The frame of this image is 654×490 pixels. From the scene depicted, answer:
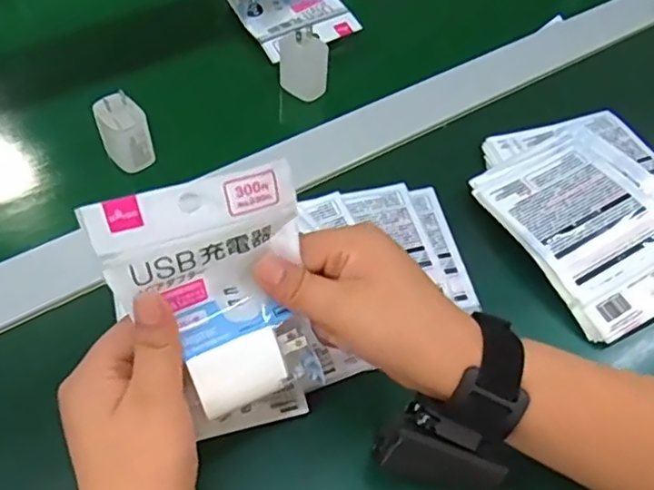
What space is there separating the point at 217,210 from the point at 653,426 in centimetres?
23.6

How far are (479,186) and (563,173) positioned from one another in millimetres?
67

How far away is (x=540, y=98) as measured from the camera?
0.613 metres

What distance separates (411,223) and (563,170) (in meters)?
0.127

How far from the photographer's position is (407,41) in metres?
1.495

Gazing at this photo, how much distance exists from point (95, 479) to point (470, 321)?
0.193 meters

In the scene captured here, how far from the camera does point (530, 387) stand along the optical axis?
0.323 metres

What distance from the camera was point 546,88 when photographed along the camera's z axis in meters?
0.615

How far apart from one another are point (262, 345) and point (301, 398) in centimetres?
7.3

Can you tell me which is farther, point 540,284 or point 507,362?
point 540,284

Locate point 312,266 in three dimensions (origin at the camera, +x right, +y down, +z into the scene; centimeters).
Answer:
(-0.7, 1.1, 32.2)

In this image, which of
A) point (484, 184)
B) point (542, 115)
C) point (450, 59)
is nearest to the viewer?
point (484, 184)

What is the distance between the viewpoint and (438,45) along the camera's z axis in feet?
4.801

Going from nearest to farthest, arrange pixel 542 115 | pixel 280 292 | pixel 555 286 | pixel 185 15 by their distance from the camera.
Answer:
pixel 280 292
pixel 555 286
pixel 542 115
pixel 185 15

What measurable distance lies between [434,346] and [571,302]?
0.551 ft

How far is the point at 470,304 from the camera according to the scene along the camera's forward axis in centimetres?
43.1

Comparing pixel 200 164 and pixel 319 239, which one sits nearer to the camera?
pixel 319 239

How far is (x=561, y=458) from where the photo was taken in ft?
1.061

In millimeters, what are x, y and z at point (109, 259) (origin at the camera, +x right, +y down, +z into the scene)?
(-99, 7, 282)

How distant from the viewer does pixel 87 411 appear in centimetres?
28.7

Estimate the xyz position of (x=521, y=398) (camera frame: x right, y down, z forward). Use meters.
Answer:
(0.094, 0.074, 0.299)

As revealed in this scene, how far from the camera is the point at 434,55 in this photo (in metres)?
1.487

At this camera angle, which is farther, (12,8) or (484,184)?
(12,8)
